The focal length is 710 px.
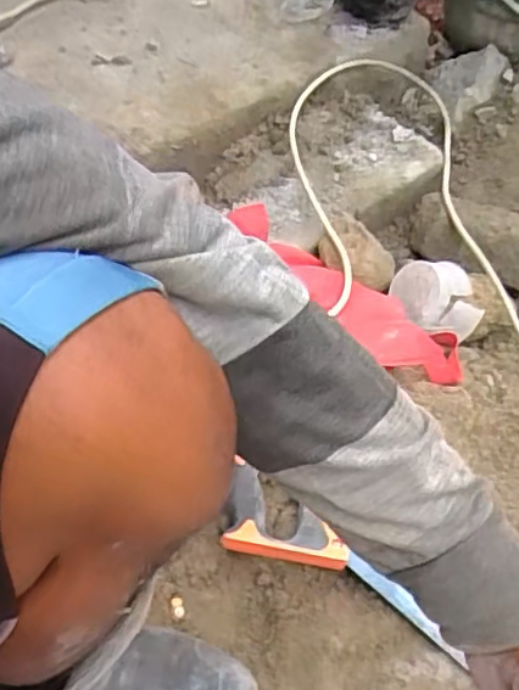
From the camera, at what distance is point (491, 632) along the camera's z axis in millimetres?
339

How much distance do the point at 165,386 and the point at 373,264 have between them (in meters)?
0.80

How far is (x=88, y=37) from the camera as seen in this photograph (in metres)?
1.27

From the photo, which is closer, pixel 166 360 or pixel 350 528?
pixel 166 360

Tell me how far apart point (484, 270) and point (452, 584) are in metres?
0.69

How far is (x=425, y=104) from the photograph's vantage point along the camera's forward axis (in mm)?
1263

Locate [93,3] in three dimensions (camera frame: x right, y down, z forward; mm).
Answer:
(-297, -612, 1315)

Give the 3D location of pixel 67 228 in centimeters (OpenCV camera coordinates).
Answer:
(-6.4, -3.9, 24.4)

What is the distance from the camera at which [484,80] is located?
1210 mm

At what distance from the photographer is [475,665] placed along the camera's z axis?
1.178 feet

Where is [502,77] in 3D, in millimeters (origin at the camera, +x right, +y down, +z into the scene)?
(415, -456, 1213)

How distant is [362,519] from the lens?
339mm

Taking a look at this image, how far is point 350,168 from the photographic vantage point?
1100mm

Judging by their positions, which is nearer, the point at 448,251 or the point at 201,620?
the point at 201,620

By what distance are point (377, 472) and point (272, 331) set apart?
85mm

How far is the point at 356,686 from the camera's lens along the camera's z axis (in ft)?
1.99

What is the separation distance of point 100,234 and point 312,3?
3.787 feet

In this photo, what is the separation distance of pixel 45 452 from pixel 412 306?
77.6 cm

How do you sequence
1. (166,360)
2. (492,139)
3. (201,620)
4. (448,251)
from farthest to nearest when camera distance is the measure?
(492,139) → (448,251) → (201,620) → (166,360)

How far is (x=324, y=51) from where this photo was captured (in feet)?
3.72

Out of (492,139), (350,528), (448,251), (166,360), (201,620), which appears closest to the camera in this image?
(166,360)

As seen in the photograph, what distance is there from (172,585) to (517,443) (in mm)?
424

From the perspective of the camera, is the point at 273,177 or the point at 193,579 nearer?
the point at 193,579
